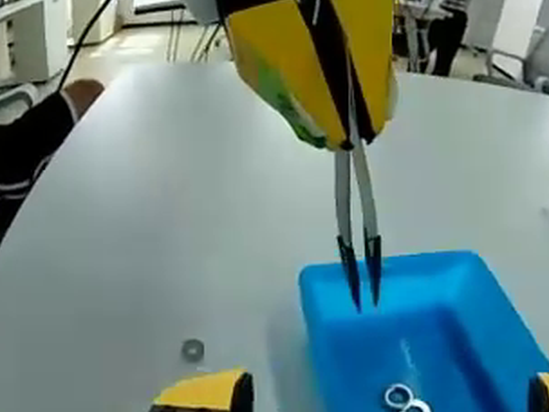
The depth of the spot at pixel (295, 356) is 228 mm.
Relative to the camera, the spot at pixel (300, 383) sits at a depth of 213 mm.
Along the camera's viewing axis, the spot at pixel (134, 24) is 4068 mm out.
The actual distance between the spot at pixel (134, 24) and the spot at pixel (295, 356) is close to 4799 mm.
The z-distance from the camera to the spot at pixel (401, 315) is 243 mm.
